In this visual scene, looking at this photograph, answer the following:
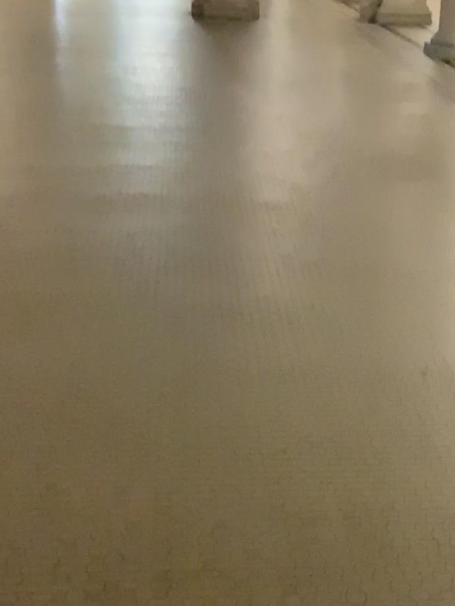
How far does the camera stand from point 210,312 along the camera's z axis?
4506mm

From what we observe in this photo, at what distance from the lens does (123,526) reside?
9.49ft

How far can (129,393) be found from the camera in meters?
3.74

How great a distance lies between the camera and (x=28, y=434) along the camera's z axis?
343cm

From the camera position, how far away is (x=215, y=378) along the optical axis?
3.88 meters

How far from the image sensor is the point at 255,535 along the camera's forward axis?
2.85m

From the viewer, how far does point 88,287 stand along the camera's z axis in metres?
4.76

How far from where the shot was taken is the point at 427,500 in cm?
304

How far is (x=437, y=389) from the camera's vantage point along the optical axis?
150 inches
